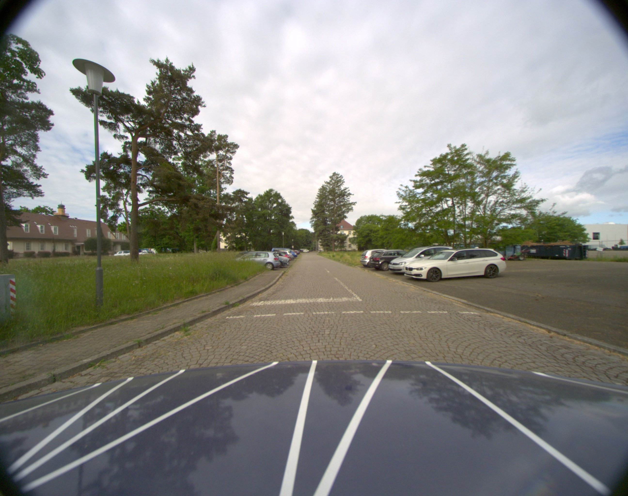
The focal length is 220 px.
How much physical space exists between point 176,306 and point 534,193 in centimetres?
2766

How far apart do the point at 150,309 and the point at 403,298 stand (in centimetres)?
742

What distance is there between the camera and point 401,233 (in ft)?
66.4

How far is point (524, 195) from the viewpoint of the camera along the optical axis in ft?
63.6

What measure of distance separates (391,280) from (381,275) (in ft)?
5.86

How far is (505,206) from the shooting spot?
18501mm

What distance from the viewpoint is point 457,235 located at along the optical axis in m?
22.3

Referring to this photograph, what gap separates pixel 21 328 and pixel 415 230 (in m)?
22.9

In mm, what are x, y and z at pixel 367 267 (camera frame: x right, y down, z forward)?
(4556, 1453, 19368)

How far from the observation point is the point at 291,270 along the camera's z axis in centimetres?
1850

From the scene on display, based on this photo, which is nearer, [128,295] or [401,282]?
[128,295]

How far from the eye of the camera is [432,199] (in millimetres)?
20360

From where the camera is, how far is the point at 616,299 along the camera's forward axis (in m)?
6.43

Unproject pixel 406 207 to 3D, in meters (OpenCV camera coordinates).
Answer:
(8.78, -4.16, 21.27)

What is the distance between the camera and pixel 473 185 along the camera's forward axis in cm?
1953

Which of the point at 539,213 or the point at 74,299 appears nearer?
the point at 74,299

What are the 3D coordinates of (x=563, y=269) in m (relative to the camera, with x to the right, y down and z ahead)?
(14.39, 1.12, 12.76)

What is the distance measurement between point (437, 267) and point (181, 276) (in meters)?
10.3

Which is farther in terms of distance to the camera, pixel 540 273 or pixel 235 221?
pixel 235 221

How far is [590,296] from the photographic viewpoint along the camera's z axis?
6.94 m

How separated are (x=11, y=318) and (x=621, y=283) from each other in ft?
56.8

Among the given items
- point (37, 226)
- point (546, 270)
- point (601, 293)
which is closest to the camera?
point (601, 293)

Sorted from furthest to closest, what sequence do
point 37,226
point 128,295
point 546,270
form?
point 37,226 → point 546,270 → point 128,295
